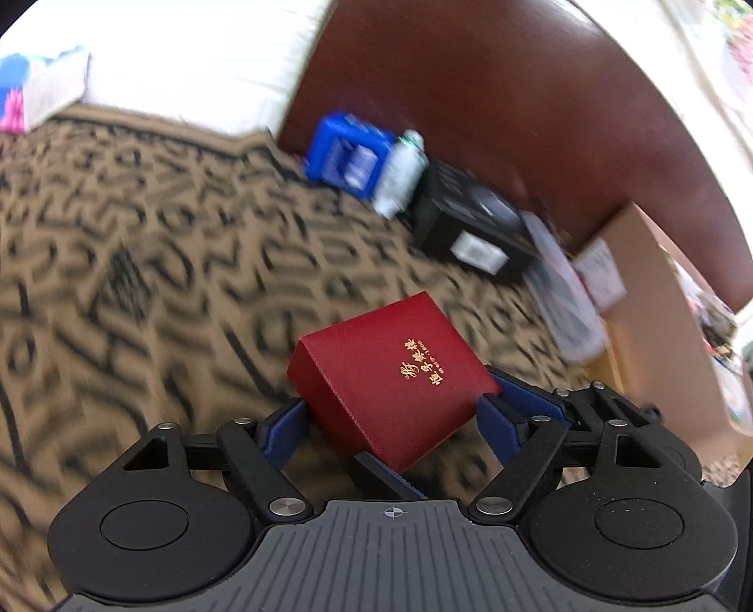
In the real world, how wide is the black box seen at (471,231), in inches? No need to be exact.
4 in
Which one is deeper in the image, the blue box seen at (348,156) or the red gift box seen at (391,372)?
The blue box
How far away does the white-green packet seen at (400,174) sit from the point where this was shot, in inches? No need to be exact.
10 in
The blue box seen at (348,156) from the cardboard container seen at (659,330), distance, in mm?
309 mm
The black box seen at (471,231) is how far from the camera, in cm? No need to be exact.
25 cm
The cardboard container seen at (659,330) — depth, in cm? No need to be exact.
25 cm
